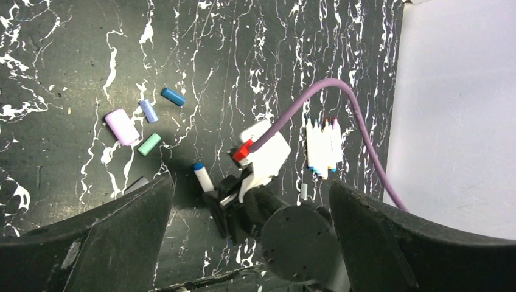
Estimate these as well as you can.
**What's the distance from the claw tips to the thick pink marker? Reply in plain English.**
About 22.6 centimeters straight-line.

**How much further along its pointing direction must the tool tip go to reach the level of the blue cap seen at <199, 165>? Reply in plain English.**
The blue cap seen at <199, 165>: 14.8 centimeters.

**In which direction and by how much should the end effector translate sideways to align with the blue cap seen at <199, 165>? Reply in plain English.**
7.8 centimeters left, approximately.

